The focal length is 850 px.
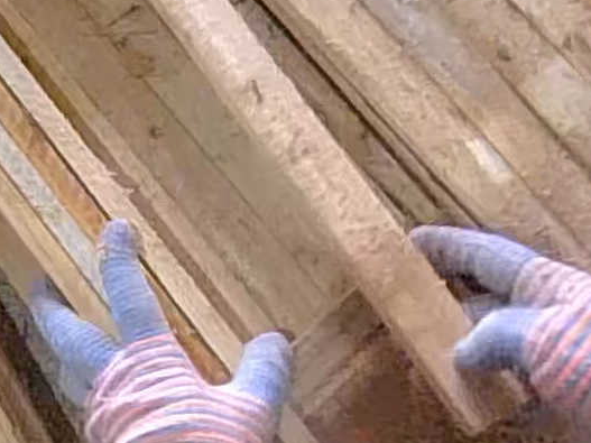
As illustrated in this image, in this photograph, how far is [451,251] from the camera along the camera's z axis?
0.453 m

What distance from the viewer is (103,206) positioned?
43.2 cm

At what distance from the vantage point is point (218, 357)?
0.422 meters

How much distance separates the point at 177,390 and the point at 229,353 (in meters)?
0.057

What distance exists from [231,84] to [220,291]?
0.387 feet

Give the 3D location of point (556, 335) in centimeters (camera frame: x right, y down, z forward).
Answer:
(10.4, 4.7, 38.6)

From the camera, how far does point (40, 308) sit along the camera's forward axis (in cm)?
41.6

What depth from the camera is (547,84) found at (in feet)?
1.635

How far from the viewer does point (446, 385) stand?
43.4 centimetres

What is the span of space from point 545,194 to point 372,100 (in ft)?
0.333

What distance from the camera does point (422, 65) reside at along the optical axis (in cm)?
48.9

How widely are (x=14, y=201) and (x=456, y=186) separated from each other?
23.4cm

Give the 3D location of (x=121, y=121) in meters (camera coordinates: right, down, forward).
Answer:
(-0.107, -0.061, 0.507)

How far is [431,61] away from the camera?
1.611ft

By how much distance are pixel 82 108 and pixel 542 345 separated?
0.284 metres

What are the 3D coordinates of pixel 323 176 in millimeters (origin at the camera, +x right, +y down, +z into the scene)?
(12, -23, 453)

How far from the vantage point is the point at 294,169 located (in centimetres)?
45.3
